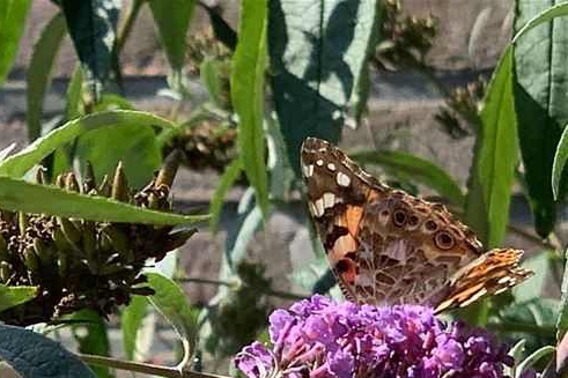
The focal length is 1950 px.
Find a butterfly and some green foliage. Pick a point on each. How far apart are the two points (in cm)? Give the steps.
Butterfly: at (398, 239), depth ≈ 30.1 cm
Green foliage: at (42, 72), depth ≈ 42.3 cm
Difference in the image plane ≈ 7.7 cm
Depth difference = 42.3 - 30.1 = 12.2 cm
Straight-line distance = √(difference in the image plane² + depth difference²) = √(7.7² + 12.2²) = 14.4 cm
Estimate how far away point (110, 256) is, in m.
0.268
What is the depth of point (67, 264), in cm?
26.8
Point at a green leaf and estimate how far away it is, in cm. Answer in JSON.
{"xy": [494, 158], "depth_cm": 37.4}
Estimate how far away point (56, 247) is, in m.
0.269
